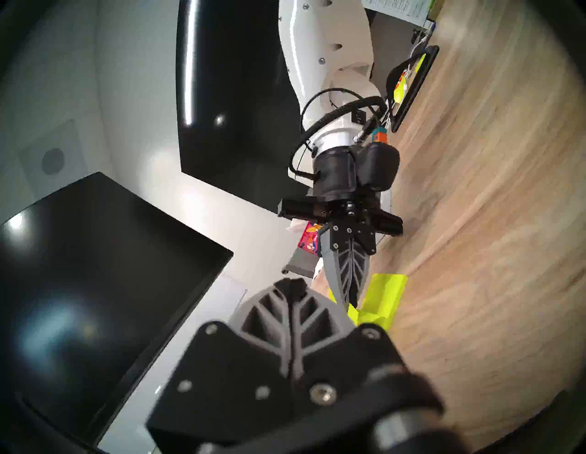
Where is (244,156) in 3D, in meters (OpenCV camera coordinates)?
(-0.295, -0.432, 1.374)

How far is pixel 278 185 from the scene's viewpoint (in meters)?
1.42

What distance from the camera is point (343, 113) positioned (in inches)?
7.60

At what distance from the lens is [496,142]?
14.1cm

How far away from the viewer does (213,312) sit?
2394mm

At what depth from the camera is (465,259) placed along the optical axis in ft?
0.44

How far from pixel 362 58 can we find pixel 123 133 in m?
2.30

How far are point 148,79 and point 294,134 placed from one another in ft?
3.96

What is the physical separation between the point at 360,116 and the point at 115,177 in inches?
111.88

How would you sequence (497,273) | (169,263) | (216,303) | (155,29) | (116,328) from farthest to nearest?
(216,303), (155,29), (169,263), (116,328), (497,273)

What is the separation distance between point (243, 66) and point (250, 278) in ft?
6.28

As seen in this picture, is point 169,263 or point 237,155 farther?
point 237,155

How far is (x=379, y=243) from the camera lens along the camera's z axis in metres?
0.32

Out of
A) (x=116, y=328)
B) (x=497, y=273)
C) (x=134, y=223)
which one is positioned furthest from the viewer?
(x=134, y=223)

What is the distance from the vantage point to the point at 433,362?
0.12 m

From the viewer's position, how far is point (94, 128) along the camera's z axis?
1.71 metres

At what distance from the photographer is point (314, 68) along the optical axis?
0.23m

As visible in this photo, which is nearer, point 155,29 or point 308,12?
point 308,12

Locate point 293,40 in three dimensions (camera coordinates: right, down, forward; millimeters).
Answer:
(2, -205, 222)

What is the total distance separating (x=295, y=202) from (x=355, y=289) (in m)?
0.10

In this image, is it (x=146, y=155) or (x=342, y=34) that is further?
(x=146, y=155)

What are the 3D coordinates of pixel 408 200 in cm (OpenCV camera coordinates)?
(15.4, -3.3, 28.4)

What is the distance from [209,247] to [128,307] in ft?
0.56
